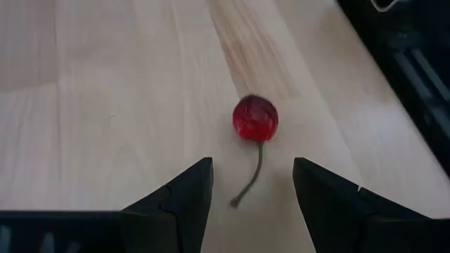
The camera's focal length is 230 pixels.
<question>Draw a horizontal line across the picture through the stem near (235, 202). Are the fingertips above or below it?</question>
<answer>Above</answer>
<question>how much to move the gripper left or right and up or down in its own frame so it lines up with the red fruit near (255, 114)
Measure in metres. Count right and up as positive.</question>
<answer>[0.004, 0.023]</answer>
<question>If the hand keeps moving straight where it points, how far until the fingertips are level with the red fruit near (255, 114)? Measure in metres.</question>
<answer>0.014</answer>
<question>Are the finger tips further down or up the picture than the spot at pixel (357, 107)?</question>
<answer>Down</answer>
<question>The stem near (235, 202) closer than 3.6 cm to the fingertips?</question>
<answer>Yep</answer>
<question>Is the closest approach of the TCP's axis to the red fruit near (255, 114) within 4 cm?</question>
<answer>Yep</answer>
